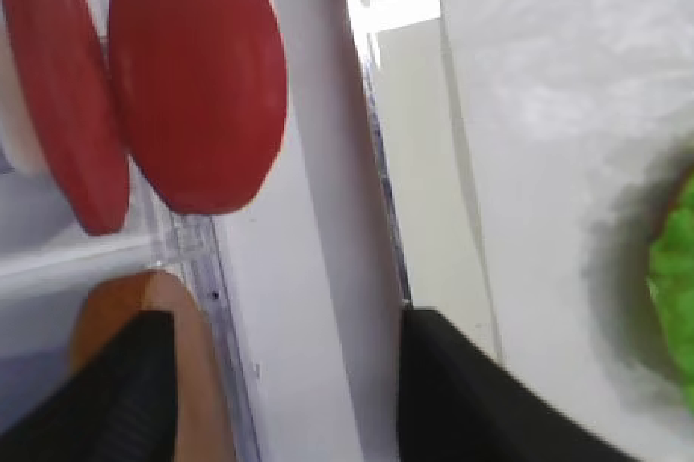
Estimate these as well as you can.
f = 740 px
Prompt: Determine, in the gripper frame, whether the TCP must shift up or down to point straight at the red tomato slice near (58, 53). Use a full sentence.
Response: For pointing at the red tomato slice near (58, 53), the required vertical shift in the tool frame is up.

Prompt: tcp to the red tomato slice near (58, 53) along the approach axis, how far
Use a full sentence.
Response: Along the tool axis, the red tomato slice near (58, 53) sits beyond the tool tip by 7.0 cm.

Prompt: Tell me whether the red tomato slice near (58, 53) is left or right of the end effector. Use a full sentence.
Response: Relative to my fingers, the red tomato slice near (58, 53) is on my left.

